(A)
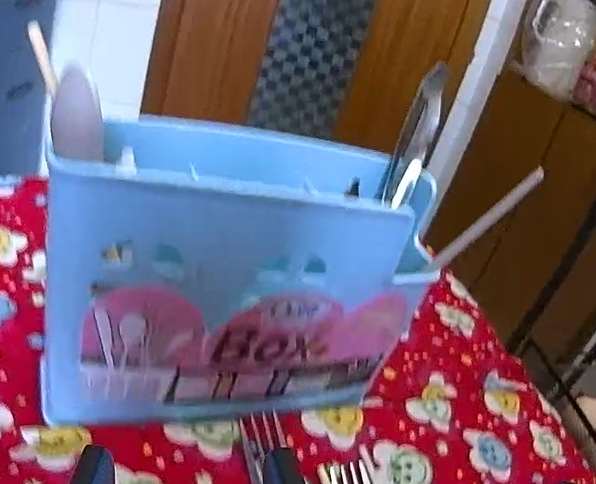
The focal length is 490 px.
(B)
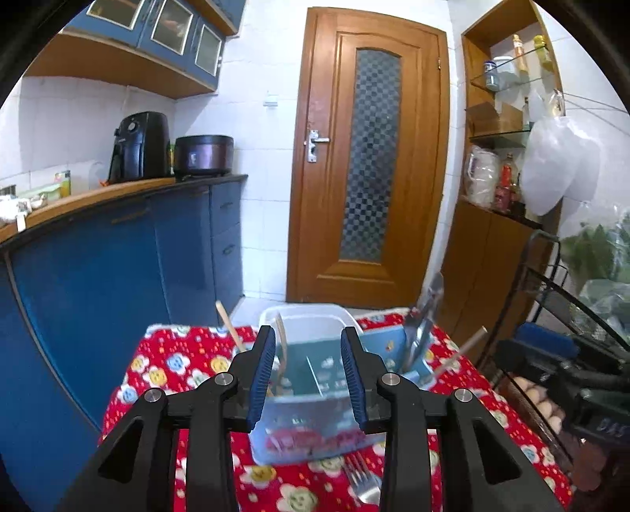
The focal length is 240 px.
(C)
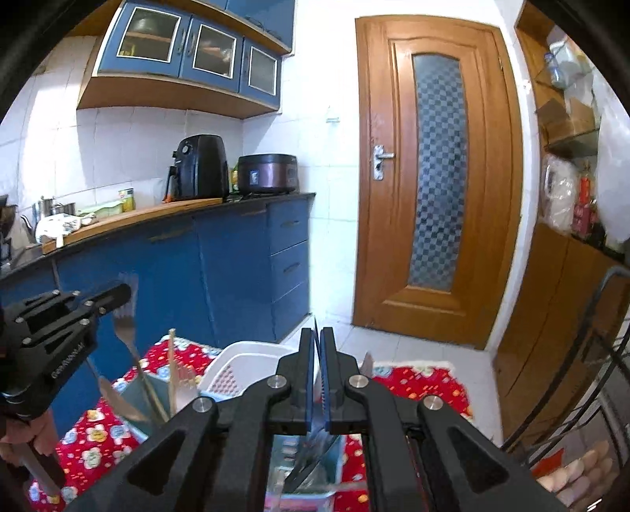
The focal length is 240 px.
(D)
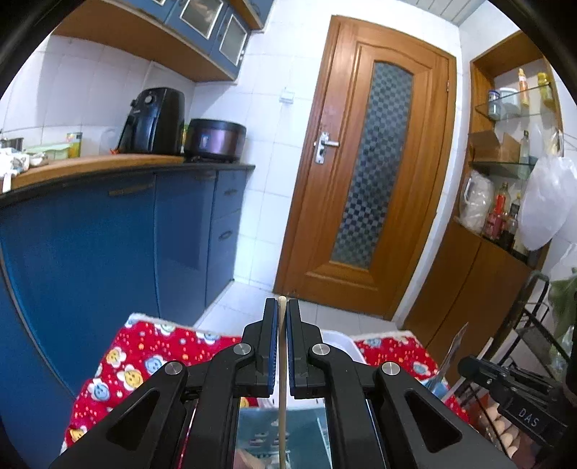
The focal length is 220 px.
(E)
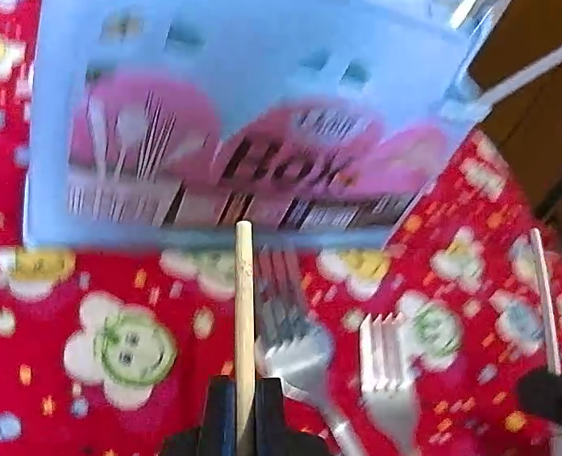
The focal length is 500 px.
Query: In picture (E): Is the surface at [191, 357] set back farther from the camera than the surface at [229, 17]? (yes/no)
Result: yes
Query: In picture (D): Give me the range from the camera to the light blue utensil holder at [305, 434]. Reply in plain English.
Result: Around 0.137 m.
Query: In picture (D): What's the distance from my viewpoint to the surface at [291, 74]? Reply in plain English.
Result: About 1.009 m.
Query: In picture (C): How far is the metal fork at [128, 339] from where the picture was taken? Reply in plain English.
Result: It's about 0.160 m away.
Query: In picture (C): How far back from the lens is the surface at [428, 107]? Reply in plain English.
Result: The surface at [428, 107] sits about 0.881 m away.
